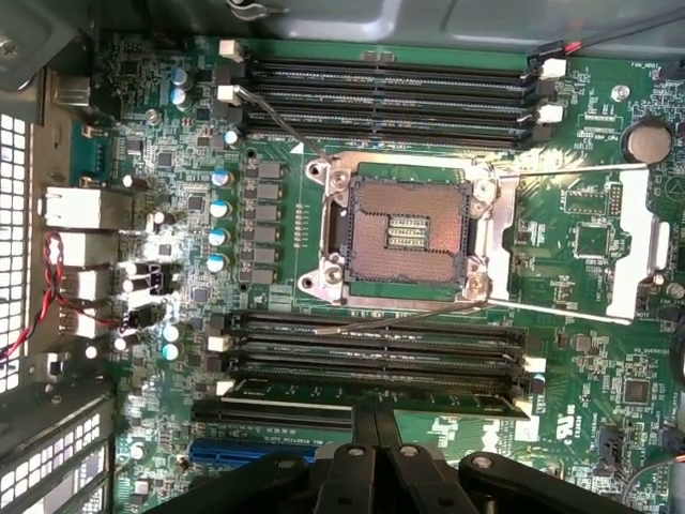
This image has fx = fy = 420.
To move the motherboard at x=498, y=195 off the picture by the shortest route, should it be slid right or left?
right
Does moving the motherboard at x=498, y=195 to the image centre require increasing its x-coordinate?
no
